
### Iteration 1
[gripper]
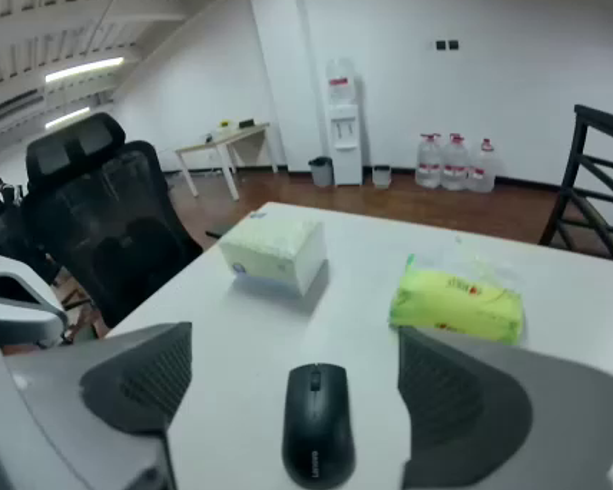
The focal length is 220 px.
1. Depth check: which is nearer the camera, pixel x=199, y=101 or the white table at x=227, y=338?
The white table at x=227, y=338 is nearer.
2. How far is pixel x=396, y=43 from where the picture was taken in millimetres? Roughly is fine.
Pixel x=396, y=43 sits about 1426 mm away.
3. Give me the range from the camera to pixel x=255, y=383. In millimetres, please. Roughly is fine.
Roughly 218 mm.

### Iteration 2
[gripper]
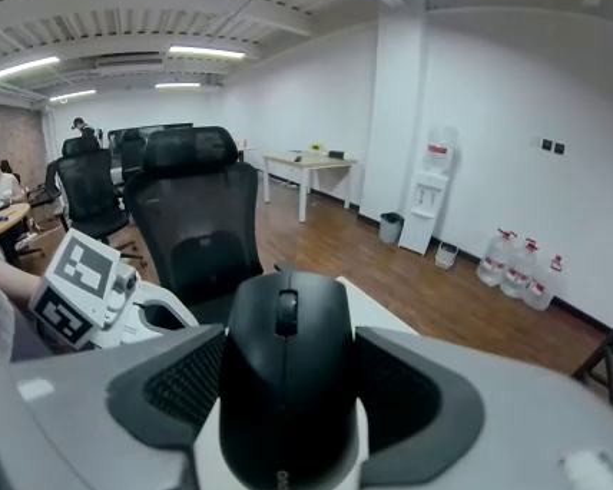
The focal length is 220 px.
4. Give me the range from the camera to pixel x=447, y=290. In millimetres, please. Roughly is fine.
It's about 1706 mm away.
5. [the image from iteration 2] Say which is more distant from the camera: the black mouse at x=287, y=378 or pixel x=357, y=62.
Pixel x=357, y=62 is further.
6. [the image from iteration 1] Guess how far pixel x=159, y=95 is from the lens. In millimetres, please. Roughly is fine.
3075 mm from the camera.
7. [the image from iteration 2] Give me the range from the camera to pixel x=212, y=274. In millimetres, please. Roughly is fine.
880 mm, roughly.
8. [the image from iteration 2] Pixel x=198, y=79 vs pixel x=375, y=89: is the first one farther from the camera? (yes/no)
yes
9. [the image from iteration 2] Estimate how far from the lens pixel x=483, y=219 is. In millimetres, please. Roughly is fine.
Around 1810 mm.
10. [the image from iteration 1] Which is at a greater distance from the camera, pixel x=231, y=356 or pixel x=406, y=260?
Pixel x=406, y=260 is further away.
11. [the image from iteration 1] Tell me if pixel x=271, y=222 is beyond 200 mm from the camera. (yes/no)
yes
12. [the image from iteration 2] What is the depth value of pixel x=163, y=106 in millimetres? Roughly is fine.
About 4554 mm.
